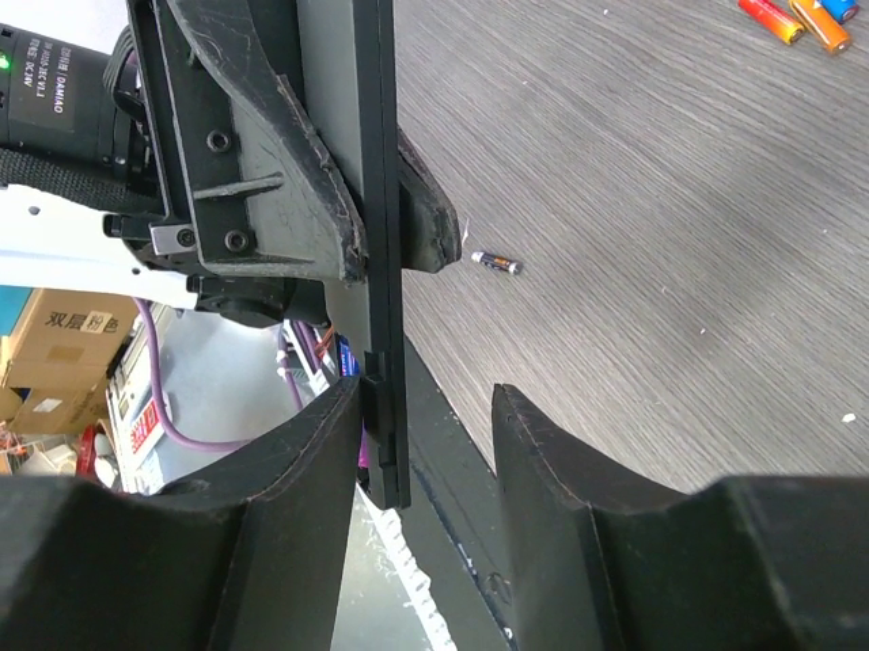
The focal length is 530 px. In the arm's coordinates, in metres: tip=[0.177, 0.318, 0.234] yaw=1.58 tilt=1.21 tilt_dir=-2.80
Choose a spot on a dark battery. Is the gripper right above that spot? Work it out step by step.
Dark battery: at (490, 261)
Going straight down, the gripper lands at: (426, 389)
Error right in the image ≈ -0.122 m, after correcting for the viewing angle (in raw pixels, the point is right of the landing spot)
Error up in the image ≈ 0.119 m
Image right, in the arm's axes = (cos(yaw), sin(yaw)) = (cos(1.58), sin(1.58)) = (-0.009, 1.000)
Image up, in the arm's axes = (-sin(yaw), cos(yaw)) = (-1.000, -0.009)
Move = error right × image right + error up × image up = -0.122 × (-0.009, 1.000) + 0.119 × (-1.000, -0.009) = (-0.118, -0.123) m
Target = tip + move = (0.177, 0.318) + (-0.118, -0.123) = (0.059, 0.195) m
Distance to move = √((-0.118)² + (-0.123)²) = 0.170 m
Lined up (within 0.02 m)? 0.170 ≥ 0.02, so no
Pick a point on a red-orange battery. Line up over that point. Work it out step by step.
Red-orange battery: at (782, 27)
Going straight down, the gripper lands at: (426, 389)
Error right in the image ≈ 0.079 m
Error up in the image ≈ 0.209 m
Image right, in the arm's axes = (cos(yaw), sin(yaw)) = (cos(1.58), sin(1.58)) = (-0.009, 1.000)
Image up, in the arm's axes = (-sin(yaw), cos(yaw)) = (-1.000, -0.009)
Move = error right × image right + error up × image up = 0.079 × (-0.009, 1.000) + 0.209 × (-1.000, -0.009) = (-0.210, 0.077) m
Target = tip + move = (0.177, 0.318) + (-0.210, 0.077) = (-0.033, 0.395) m
Distance to move = √((-0.210)² + 0.077²) = 0.224 m
Lined up already (within 0.02 m)? 0.224 ≥ 0.02, so no
